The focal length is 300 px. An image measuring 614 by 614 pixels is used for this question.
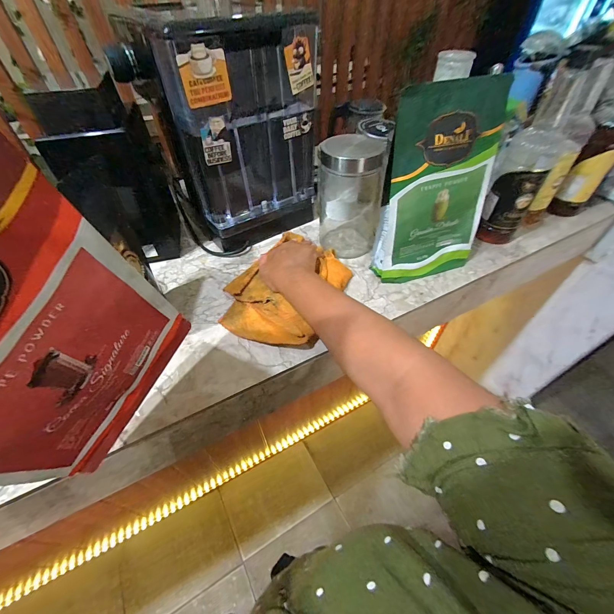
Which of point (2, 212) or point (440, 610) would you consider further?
point (440, 610)

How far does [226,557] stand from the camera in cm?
112.9

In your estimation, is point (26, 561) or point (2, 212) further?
point (26, 561)

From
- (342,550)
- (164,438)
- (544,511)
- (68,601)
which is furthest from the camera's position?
(68,601)

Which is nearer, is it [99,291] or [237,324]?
[99,291]

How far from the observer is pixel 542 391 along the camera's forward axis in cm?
101.1

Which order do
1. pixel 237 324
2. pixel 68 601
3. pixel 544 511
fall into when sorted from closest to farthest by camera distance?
pixel 544 511 → pixel 237 324 → pixel 68 601

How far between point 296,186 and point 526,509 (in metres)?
0.559

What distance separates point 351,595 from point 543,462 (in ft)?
0.534

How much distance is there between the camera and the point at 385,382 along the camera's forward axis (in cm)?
29.0

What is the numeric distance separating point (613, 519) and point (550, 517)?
26 millimetres

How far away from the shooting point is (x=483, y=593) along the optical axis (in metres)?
0.169

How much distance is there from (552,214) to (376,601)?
0.756m

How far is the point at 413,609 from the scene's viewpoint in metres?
0.186

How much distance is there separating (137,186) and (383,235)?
41.6cm

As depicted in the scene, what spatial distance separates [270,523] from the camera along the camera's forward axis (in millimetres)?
1216

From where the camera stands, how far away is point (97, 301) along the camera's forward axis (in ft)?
0.674

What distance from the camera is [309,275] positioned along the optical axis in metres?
0.411

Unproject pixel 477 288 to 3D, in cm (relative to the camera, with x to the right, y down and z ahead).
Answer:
(31.0, -3.4, 54.2)

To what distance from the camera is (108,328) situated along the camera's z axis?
0.225m

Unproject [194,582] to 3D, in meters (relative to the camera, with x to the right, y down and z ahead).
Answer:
(-0.409, 1.007, 1.093)

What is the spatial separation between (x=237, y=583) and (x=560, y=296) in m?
1.385

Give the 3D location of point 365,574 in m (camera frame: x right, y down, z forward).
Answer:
(0.043, 0.197, 0.220)
